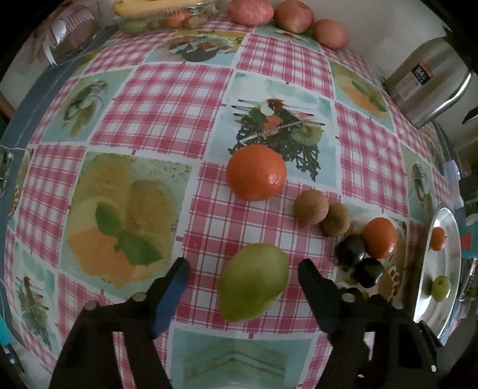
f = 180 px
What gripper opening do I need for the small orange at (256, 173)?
About 3.7 cm
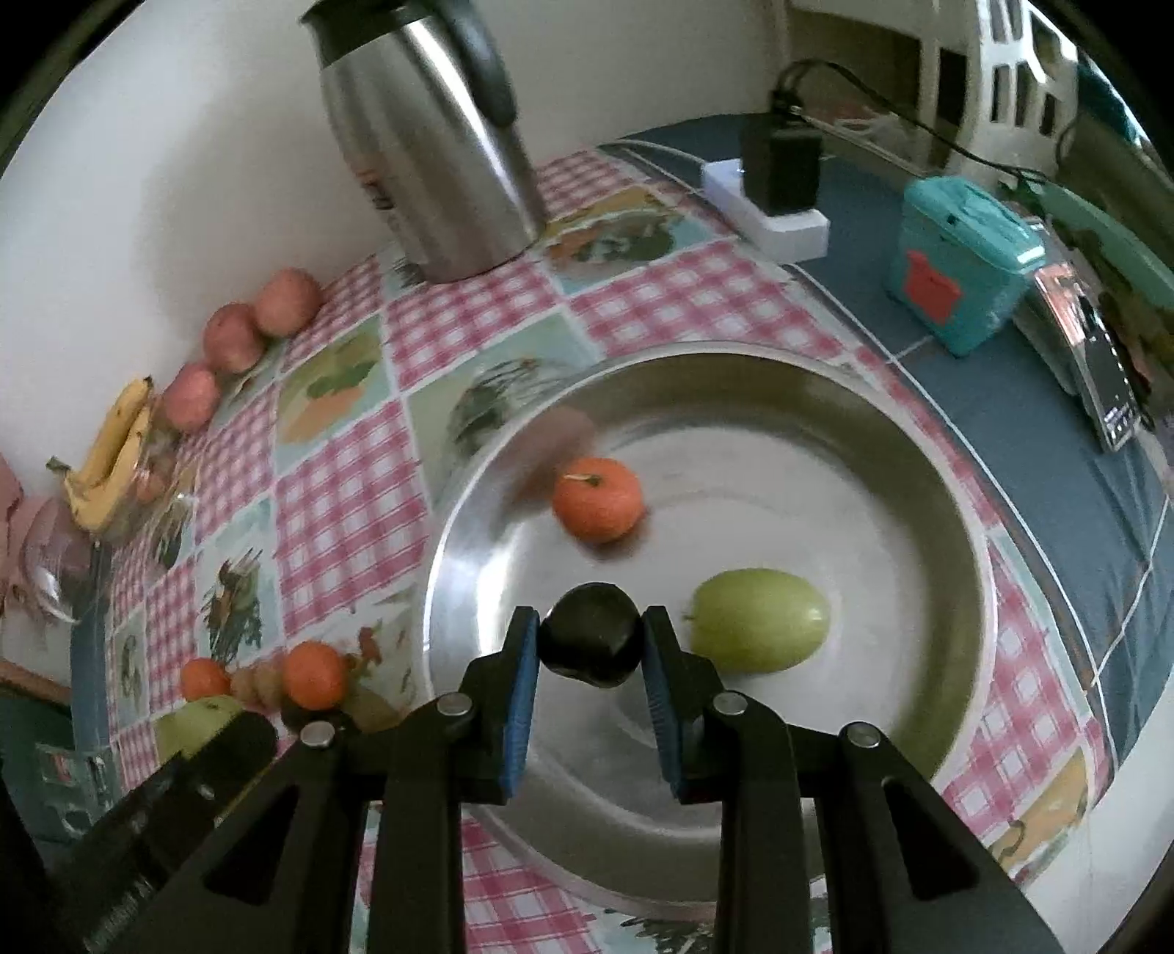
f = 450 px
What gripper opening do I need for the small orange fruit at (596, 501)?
About 3.7 cm
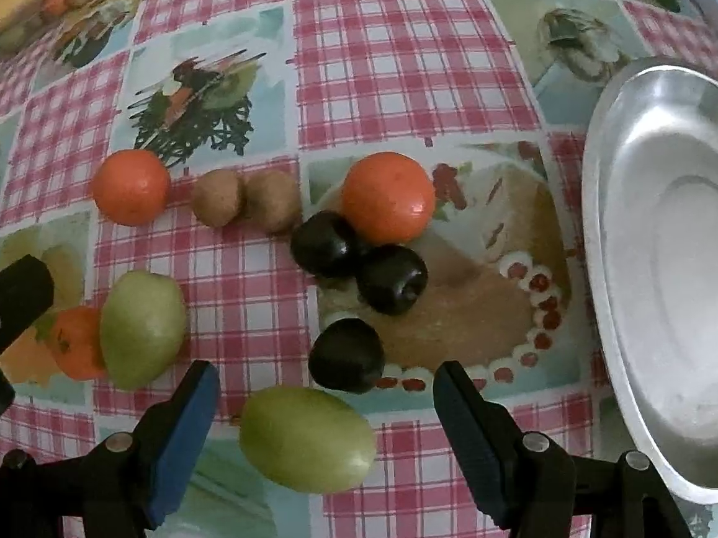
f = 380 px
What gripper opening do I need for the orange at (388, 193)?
About 3.5 cm
